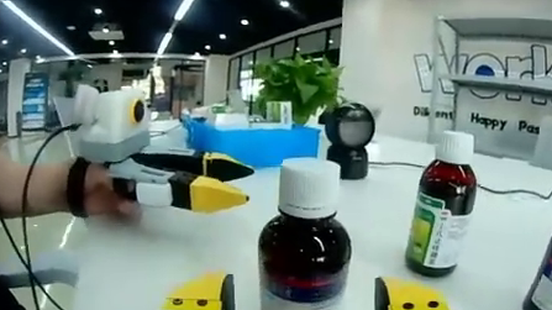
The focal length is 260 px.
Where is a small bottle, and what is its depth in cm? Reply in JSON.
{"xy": [304, 243], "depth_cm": 10.6}
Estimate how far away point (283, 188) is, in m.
0.112
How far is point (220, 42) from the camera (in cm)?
572.2
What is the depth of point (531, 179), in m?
0.505
